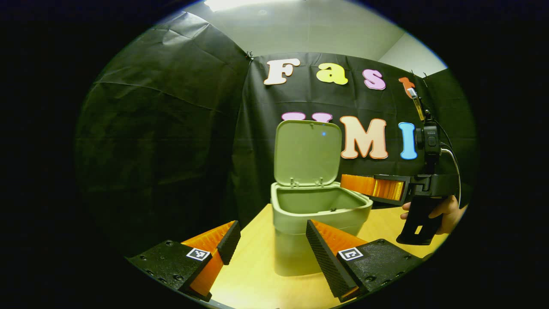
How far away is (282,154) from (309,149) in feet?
0.251

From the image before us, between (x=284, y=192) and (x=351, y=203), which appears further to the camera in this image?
(x=284, y=192)

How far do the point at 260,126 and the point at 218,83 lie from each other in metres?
0.435

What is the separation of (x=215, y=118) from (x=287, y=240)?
2.322 feet

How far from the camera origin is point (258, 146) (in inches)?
36.52

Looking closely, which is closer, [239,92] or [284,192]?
[284,192]

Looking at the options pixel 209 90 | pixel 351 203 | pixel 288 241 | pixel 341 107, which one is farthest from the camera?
pixel 341 107

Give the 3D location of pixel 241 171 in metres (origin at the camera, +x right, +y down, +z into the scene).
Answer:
(-0.239, 0.125, 0.946)

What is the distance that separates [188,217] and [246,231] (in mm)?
320

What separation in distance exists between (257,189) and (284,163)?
2.178ft

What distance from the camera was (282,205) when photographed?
1.243 feet

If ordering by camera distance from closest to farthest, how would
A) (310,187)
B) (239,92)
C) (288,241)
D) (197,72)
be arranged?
1. (288,241)
2. (310,187)
3. (197,72)
4. (239,92)

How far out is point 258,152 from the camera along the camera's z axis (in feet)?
3.056

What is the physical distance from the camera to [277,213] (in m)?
0.209

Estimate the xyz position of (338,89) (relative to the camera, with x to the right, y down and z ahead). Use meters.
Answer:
(0.432, -0.510, 0.739)

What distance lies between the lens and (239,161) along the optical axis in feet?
3.074

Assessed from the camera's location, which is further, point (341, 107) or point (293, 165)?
point (341, 107)

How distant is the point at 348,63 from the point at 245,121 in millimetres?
963

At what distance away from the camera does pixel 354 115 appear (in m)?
0.718

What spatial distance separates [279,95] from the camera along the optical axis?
851 mm

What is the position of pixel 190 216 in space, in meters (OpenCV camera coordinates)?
(-0.427, 0.347, 0.526)

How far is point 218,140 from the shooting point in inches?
28.75

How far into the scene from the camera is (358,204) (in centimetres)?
25.3
